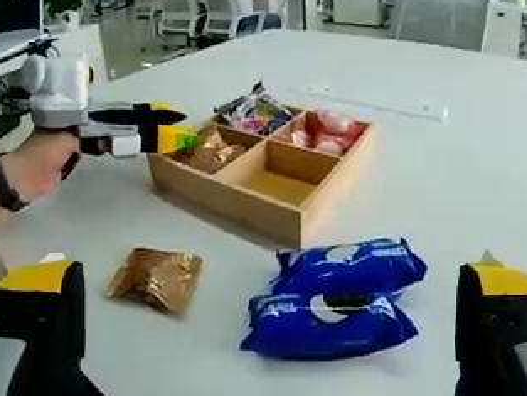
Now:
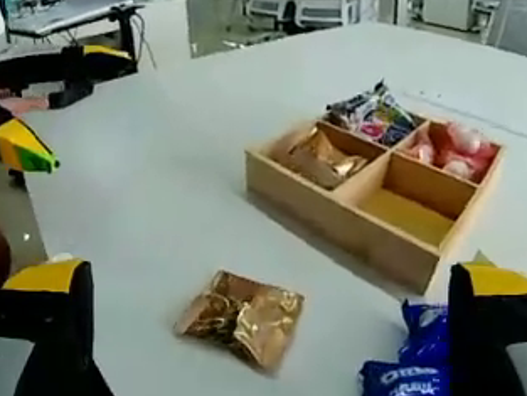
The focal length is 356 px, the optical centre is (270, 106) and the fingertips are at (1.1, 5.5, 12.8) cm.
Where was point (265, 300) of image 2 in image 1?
[169, 262]
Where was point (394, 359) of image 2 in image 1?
[268, 291]
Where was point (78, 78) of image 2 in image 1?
[5, 113]
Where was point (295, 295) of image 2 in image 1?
[193, 257]
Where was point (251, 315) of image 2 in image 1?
[159, 275]
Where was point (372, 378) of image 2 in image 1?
[254, 309]
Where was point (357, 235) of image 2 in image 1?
[241, 208]
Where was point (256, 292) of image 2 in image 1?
[162, 258]
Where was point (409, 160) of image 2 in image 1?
[283, 145]
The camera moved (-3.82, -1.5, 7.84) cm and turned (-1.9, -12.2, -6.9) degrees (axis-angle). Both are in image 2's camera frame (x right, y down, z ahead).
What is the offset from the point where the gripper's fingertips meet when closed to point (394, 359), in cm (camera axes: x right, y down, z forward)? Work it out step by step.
Same point in image 1: (268, 291)
Lens distortion: too large to triangulate
Depth ≈ 17.7 cm
Right of the camera ≈ 8.1 cm
Down from the camera ≈ 16.4 cm
From the fingertips = (right, down, depth) − fingertips = (8.1, 16.4, 17.7) − (1.1, 5.5, 12.8) = (7.0, 10.9, 4.9) cm
Between the fingers? no
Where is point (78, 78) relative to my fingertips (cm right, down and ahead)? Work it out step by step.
Same point in image 1: (5, 113)
Lens distortion: too large to triangulate
Depth ≈ 28.6 cm
Right of the camera ≈ -17.3 cm
Down from the camera ≈ -2.6 cm
From the fingertips = (right, down, depth) − fingertips = (-17.3, -2.6, 28.6) − (1.1, 5.5, 12.8) = (-18.4, -8.1, 15.8) cm
Between the fingers? no
